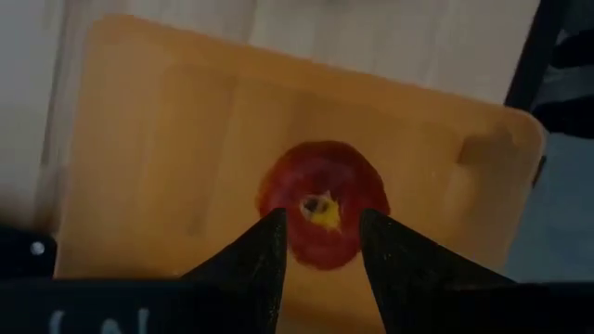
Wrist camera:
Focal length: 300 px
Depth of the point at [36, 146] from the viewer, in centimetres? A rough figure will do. 23 centimetres
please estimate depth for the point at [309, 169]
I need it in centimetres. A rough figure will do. 16 centimetres
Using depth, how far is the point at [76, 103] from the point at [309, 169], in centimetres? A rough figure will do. 19 centimetres
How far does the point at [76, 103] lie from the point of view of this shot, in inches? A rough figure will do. 9 inches
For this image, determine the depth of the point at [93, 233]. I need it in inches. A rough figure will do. 9 inches
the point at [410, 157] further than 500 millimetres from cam Nope
